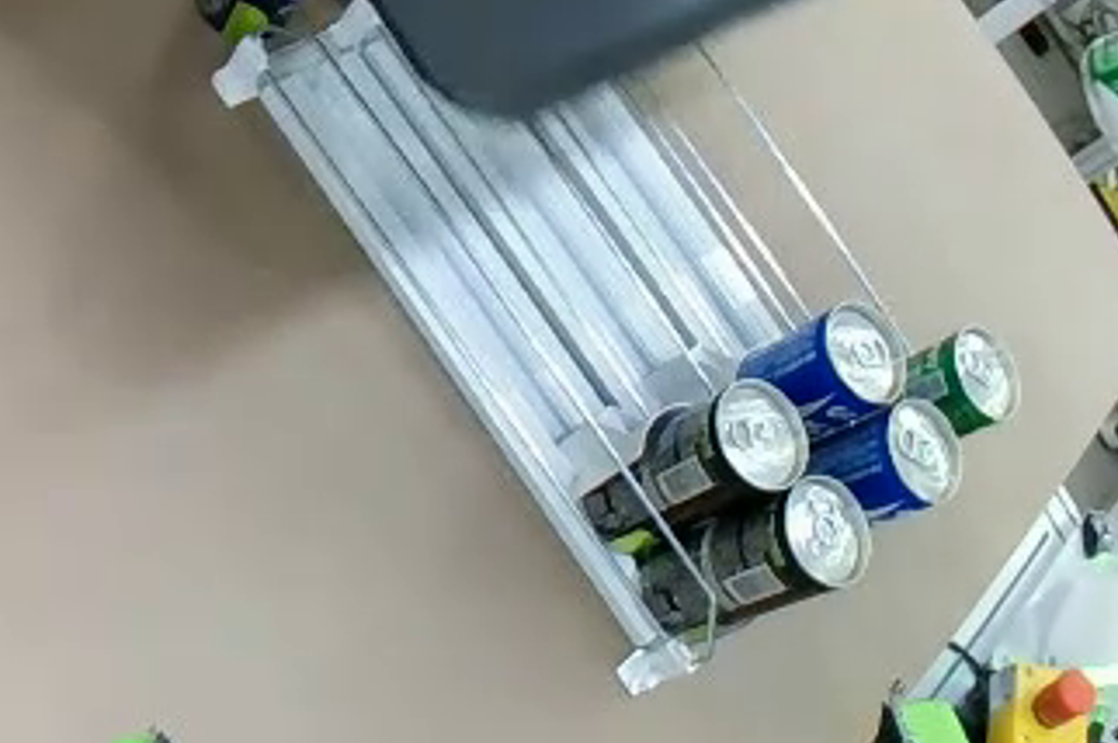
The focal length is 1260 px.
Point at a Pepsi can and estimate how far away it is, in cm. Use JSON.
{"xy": [897, 463], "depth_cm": 55.4}
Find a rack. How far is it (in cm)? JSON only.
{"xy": [571, 258], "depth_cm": 68.4}
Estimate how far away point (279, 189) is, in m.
0.622
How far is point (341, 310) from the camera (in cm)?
61.4
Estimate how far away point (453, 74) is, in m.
0.438
